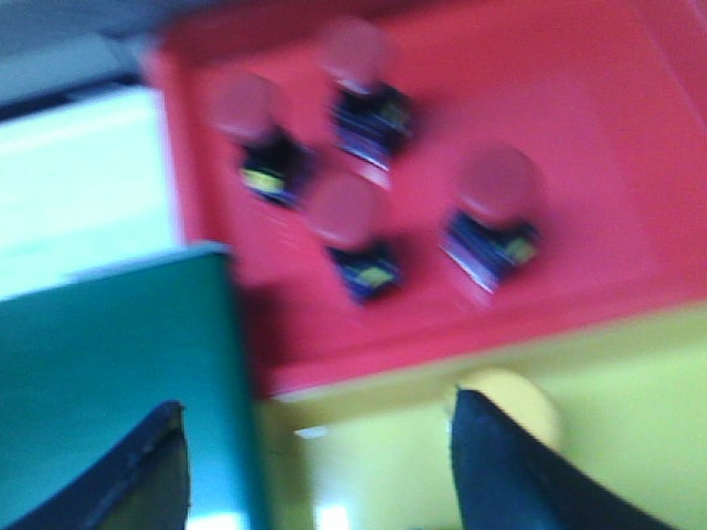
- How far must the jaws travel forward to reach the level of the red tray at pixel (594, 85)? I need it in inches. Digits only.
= 11.3
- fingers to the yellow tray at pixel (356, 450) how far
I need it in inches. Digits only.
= 8.0
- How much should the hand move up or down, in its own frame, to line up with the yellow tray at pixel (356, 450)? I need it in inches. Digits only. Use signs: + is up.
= -4.8
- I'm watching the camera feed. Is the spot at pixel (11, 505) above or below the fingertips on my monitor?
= below
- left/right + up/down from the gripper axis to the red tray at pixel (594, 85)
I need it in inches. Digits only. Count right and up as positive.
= [6.5, 2.0]
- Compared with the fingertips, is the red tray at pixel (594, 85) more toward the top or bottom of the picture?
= top
